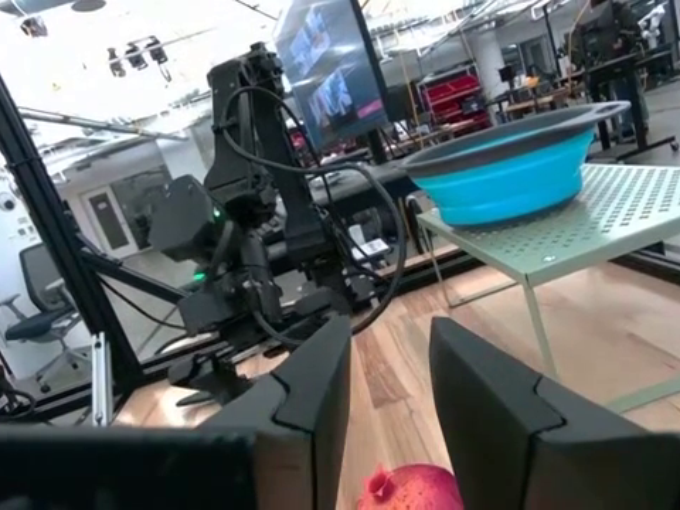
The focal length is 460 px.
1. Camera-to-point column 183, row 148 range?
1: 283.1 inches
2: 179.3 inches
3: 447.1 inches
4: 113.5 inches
2
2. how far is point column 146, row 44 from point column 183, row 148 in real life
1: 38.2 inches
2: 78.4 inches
1
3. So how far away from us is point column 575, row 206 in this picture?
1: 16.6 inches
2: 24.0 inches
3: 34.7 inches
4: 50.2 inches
1
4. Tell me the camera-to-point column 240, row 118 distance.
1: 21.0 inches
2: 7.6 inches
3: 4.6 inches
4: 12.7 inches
1
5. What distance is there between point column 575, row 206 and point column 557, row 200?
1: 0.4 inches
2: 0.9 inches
2
